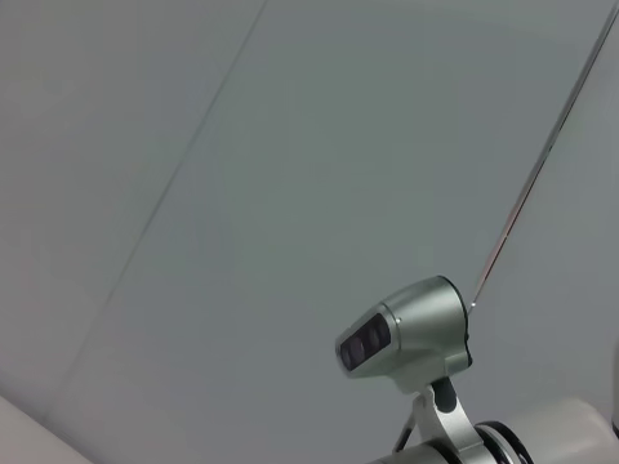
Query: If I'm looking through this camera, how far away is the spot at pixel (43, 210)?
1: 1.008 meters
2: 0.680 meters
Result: 1: 1.008 meters
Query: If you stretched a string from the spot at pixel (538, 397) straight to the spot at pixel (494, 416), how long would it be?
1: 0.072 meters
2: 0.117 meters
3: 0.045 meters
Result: 3: 0.045 meters
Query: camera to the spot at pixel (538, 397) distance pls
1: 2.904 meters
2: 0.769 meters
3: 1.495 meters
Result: 2: 0.769 meters
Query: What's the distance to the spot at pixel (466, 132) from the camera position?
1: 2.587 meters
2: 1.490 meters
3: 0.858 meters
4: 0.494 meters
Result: 3: 0.858 meters
